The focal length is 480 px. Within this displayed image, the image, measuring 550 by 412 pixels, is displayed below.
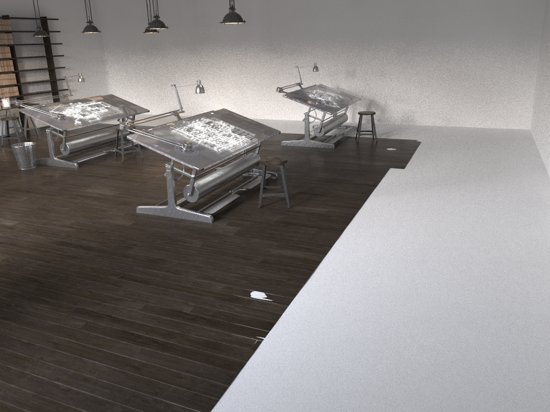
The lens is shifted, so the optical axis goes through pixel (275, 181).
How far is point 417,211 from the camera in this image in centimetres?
514

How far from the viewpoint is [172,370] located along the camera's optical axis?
275 centimetres

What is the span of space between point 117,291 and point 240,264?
1.01 metres

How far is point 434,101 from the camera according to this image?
386 inches

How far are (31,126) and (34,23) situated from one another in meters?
2.35

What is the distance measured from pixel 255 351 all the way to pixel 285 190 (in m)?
2.61

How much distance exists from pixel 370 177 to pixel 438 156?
161 cm

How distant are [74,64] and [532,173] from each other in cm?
1056

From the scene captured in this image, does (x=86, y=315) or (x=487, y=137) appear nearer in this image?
(x=86, y=315)

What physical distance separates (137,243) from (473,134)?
6.88 m

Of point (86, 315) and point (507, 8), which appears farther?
point (507, 8)

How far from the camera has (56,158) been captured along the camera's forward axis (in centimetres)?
750

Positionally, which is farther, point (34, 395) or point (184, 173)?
point (184, 173)

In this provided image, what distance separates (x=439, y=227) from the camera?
15.4 feet

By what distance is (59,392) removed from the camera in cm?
260

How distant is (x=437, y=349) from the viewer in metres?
2.86

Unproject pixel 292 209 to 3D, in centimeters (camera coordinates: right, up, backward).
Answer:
(20, -32, -530)

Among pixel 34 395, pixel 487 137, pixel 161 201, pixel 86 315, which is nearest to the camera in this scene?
pixel 34 395

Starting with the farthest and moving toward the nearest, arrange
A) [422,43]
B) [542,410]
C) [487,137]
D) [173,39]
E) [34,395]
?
1. [173,39]
2. [422,43]
3. [487,137]
4. [34,395]
5. [542,410]

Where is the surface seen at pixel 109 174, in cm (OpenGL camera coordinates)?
(-242, 10, -697)

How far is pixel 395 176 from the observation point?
21.1ft

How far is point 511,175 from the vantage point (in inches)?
248

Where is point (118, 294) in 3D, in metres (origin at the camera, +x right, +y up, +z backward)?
(-1.18, -0.86, -3.61)
